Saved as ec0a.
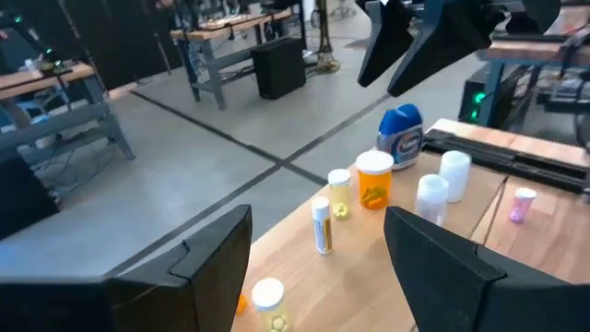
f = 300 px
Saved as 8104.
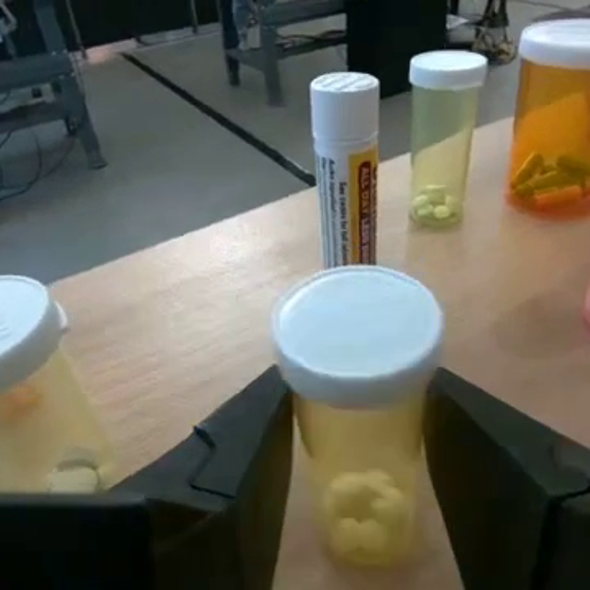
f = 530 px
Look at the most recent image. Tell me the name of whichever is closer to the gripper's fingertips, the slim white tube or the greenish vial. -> slim white tube
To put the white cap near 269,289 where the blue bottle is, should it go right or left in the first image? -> right
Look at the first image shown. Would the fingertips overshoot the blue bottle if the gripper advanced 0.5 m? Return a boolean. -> true
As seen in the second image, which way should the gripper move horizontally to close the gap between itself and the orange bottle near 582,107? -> right
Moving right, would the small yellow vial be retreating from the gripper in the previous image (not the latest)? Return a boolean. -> true
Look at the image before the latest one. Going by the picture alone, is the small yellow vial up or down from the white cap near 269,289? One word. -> up
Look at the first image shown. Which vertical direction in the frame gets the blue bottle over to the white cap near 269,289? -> down
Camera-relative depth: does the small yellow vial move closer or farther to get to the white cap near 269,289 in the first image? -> closer
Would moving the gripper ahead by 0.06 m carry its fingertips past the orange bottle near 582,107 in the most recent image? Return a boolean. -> false
